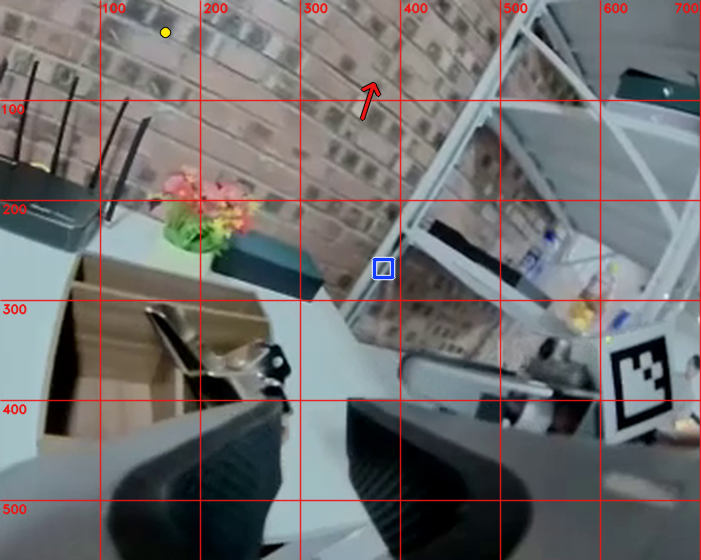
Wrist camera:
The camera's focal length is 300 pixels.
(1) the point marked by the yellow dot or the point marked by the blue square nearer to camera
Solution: point marked by the yellow dot
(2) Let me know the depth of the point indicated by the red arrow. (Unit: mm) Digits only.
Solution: 613
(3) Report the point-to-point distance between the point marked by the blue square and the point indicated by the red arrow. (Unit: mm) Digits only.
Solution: 466
